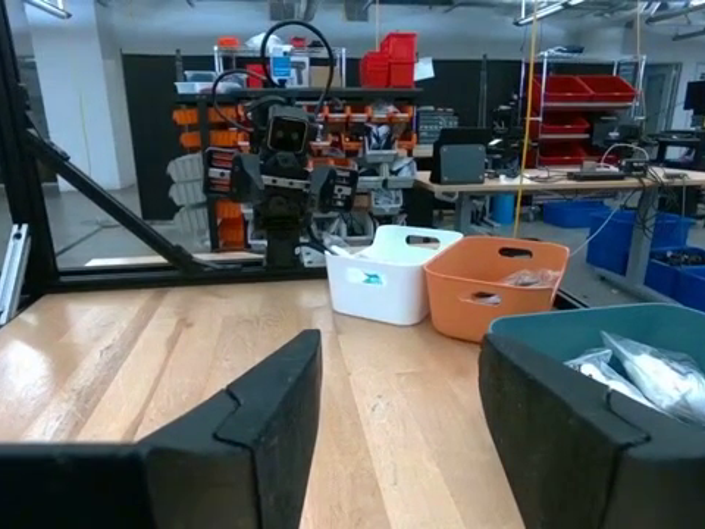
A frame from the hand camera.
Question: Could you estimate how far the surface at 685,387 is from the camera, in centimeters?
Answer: 35.4 centimeters

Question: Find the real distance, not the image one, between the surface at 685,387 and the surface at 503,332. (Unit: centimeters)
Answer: 13.7 centimeters

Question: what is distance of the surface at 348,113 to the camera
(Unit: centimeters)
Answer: 221.8 centimeters

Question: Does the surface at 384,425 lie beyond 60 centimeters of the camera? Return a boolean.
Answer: False

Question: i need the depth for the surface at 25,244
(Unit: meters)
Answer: 0.660 meters

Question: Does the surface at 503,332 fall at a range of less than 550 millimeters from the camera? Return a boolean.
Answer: True

